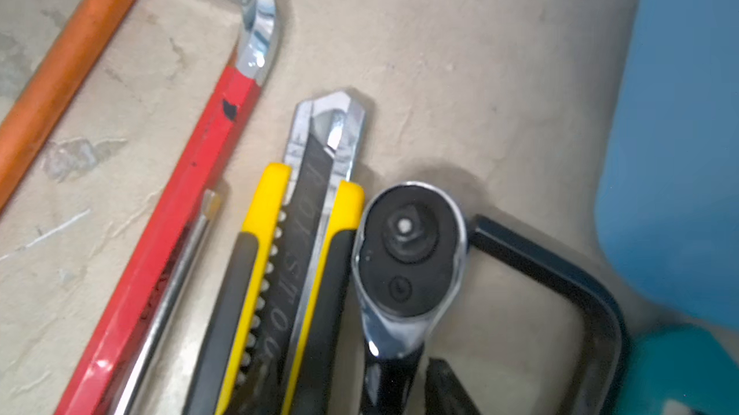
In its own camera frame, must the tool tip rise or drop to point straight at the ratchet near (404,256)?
Up
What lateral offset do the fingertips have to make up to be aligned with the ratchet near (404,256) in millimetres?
13 millimeters to the right
